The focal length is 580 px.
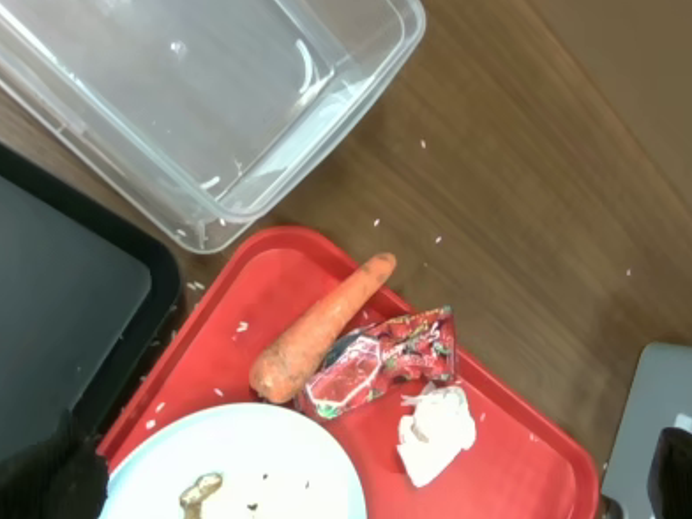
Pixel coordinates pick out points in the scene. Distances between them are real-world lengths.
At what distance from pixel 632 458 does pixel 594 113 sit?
34.3 centimetres

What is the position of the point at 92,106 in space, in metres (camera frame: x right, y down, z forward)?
(-0.151, -0.092, 0.350)

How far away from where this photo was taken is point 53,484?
0.085m

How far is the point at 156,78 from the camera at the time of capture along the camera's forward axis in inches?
14.52

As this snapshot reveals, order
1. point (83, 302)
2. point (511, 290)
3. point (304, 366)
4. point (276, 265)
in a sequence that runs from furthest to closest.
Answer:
1. point (511, 290)
2. point (276, 265)
3. point (304, 366)
4. point (83, 302)

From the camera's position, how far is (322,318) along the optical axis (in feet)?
1.243

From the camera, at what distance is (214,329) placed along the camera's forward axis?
374mm

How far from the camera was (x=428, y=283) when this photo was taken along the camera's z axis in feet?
1.513

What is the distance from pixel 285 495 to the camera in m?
0.383

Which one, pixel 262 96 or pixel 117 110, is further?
pixel 262 96

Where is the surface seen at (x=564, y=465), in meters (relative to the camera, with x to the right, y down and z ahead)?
(0.201, 0.189, 0.515)

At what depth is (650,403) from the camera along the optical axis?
21.53 inches

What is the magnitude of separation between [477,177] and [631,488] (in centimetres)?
32.5

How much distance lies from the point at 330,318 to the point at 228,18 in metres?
0.215

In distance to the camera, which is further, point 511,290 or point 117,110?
point 511,290

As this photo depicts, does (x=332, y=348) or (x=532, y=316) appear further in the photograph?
(x=532, y=316)

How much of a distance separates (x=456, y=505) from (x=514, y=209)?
0.846 ft

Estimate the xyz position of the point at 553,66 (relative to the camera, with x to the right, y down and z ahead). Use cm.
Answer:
(20.3, -18.9, 54.7)

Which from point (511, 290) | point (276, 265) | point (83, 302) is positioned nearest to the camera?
point (83, 302)

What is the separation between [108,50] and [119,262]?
13.0 cm

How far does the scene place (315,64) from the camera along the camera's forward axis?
0.420 metres

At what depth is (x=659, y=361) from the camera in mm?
561

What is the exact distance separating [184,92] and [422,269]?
219mm
